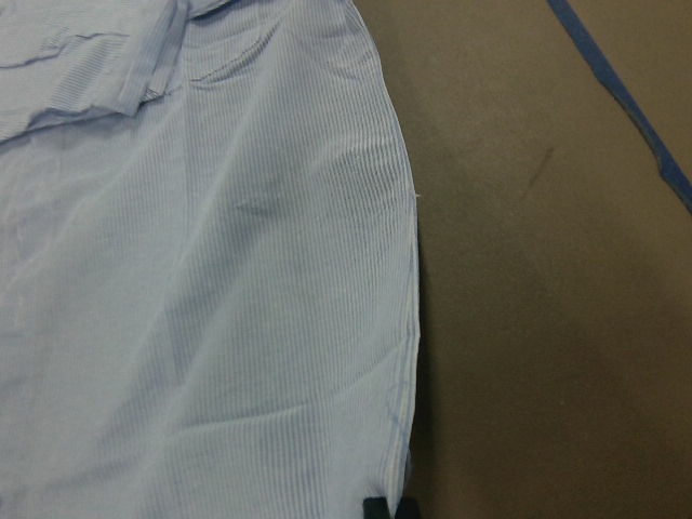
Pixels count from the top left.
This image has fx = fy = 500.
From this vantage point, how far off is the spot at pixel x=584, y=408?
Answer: 20.9 cm.
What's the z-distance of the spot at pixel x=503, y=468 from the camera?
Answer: 20.8 cm.
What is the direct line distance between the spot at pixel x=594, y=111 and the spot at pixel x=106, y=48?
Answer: 35.8 cm.
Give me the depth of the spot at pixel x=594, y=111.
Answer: 26.2 cm.
